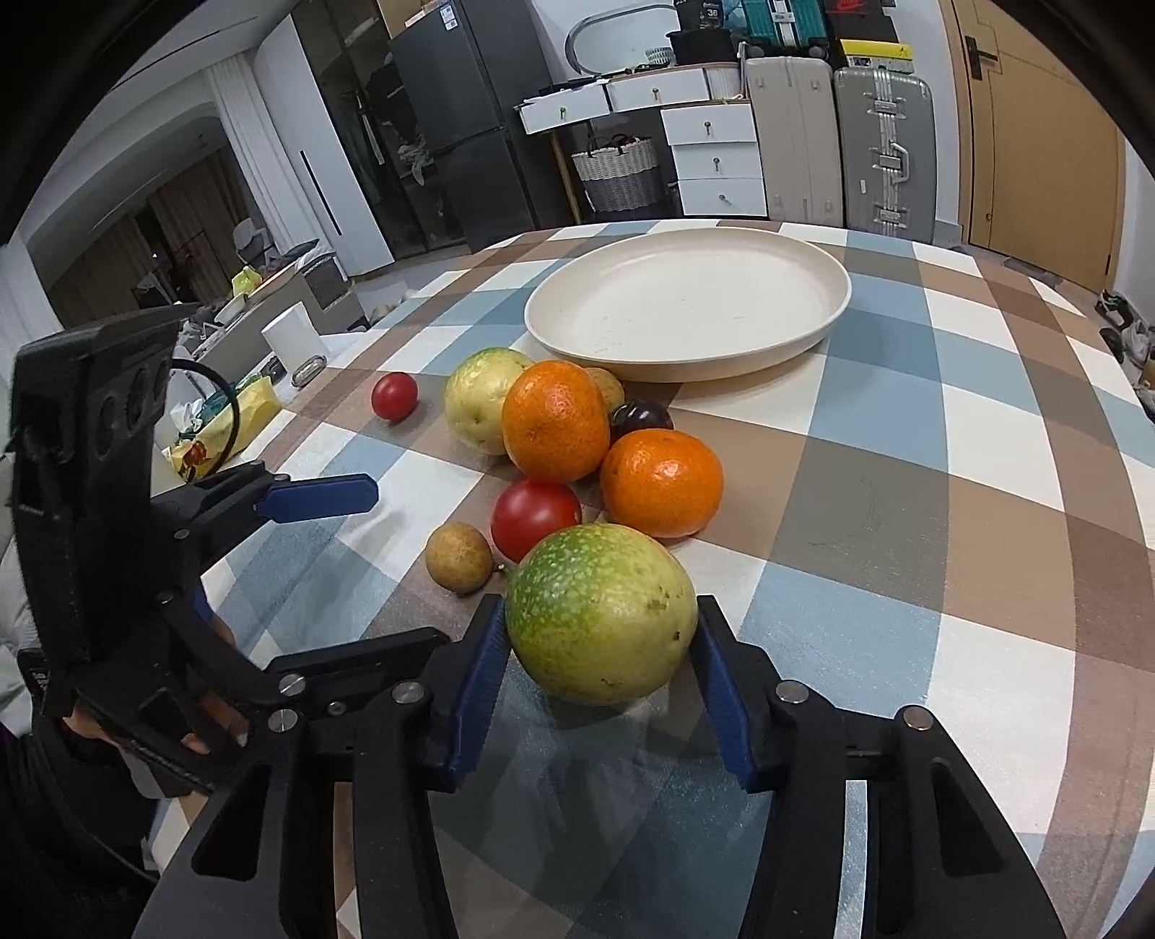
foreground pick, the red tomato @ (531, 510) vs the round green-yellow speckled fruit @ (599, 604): round green-yellow speckled fruit
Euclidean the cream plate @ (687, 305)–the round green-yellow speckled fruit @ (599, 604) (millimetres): 233
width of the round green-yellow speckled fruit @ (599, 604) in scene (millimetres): 46
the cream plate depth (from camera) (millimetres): 265
